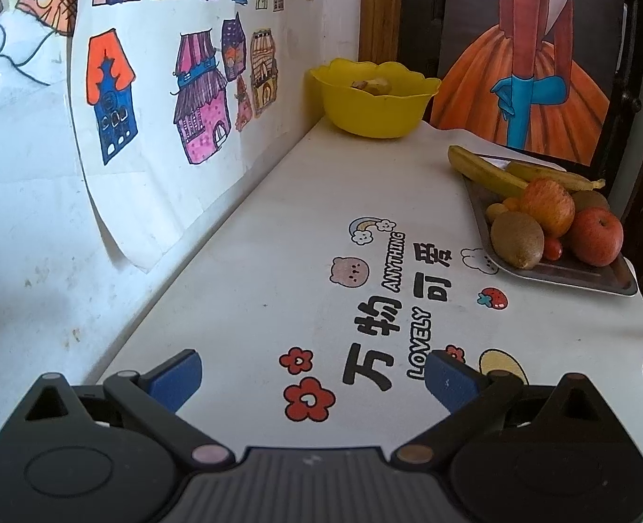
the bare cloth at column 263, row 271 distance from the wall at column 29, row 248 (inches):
7.4
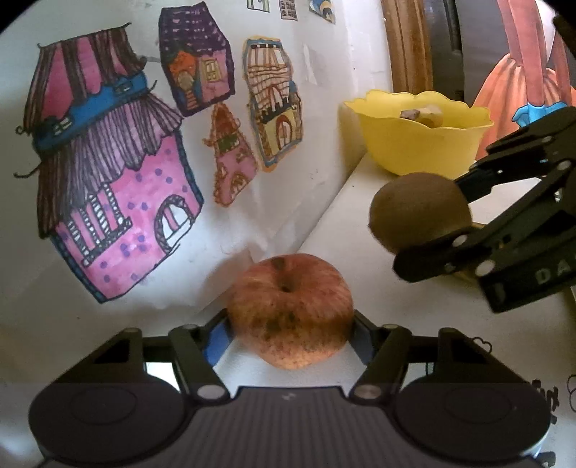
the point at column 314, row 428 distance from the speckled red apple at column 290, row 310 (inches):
2.8
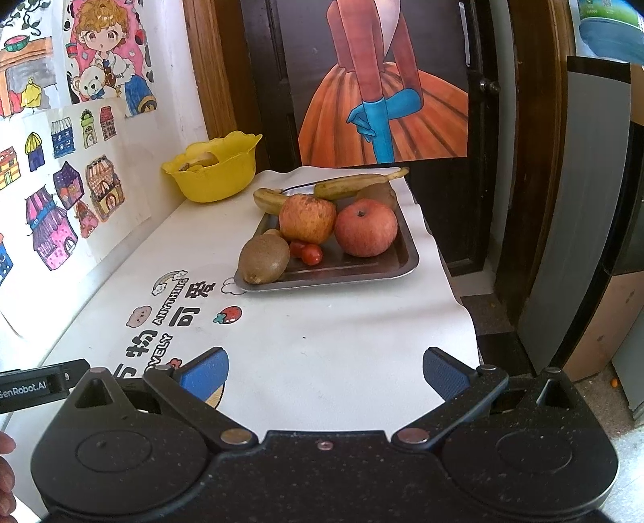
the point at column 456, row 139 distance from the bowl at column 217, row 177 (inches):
32.7
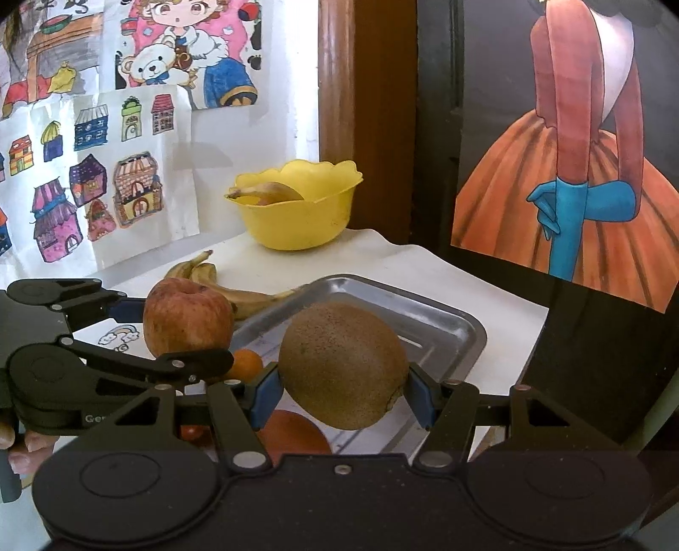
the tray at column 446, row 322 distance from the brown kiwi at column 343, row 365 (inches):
8.5
